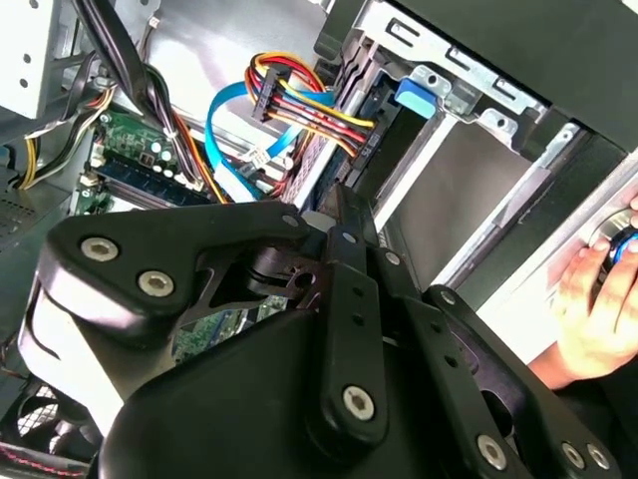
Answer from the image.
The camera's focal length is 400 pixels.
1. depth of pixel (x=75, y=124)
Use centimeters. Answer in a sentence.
The distance from the camera to pixel (x=75, y=124) is 30.3 cm.
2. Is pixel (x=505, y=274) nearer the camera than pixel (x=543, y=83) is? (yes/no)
no
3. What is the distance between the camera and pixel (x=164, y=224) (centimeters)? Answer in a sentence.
In camera coordinates, pixel (x=164, y=224) has a depth of 8.5 cm.
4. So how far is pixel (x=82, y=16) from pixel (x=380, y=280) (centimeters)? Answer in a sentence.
distance from pixel (x=82, y=16) to pixel (x=380, y=280) is roughly 17.9 cm
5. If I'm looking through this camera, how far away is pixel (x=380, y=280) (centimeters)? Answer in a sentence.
From the viewpoint of this photo, pixel (x=380, y=280) is 11.6 cm away.
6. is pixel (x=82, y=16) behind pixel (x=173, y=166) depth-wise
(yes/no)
no
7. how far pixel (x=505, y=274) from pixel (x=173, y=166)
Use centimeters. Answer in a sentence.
The real-world distance between pixel (x=505, y=274) and pixel (x=173, y=166) is approximately 25.9 cm.
